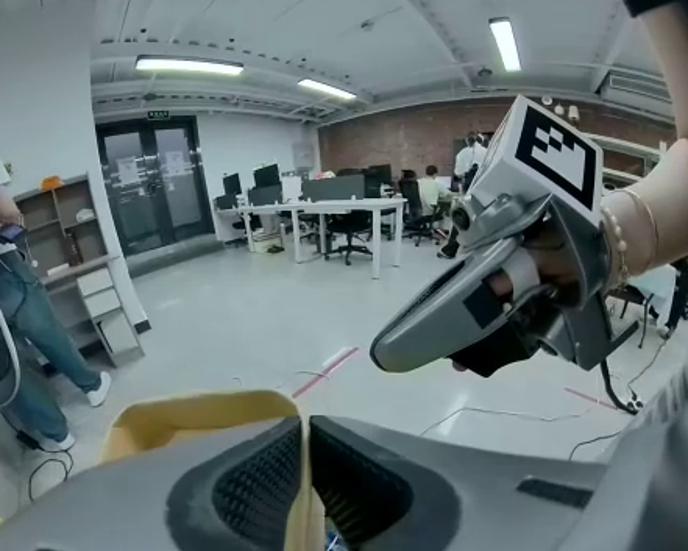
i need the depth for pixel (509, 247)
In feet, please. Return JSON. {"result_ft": 0.4}
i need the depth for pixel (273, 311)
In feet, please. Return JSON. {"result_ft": 6.0}
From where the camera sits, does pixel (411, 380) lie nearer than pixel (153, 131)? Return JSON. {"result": true}
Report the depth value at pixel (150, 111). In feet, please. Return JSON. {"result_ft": 8.1}
